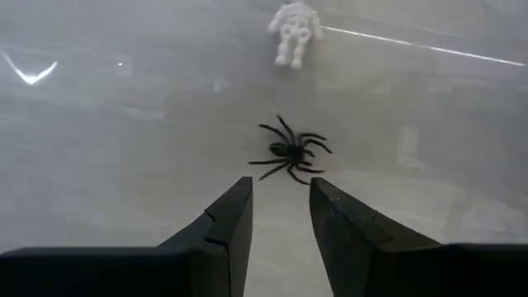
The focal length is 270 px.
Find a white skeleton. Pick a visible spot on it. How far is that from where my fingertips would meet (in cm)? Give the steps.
Where the fingertips would meet: pixel (288, 194), depth ≈ 10.9 cm
White skeleton: pixel (295, 21), depth ≈ 10.7 cm
Forward = object depth - fingertip depth = 10.7 - 10.9 = -0.2 cm
Right of the fingertips ≈ 0.3 cm
Down from the fingertips ≈ -7.0 cm
Distance = √(forward² + right² + down²) = √((-0.2)² + 0.3² + (-7.0)²) = 7.0 cm
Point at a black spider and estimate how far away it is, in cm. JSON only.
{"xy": [290, 149], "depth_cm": 12.5}
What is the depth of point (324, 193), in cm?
9.0
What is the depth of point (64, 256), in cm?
3.4
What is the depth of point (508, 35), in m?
0.11
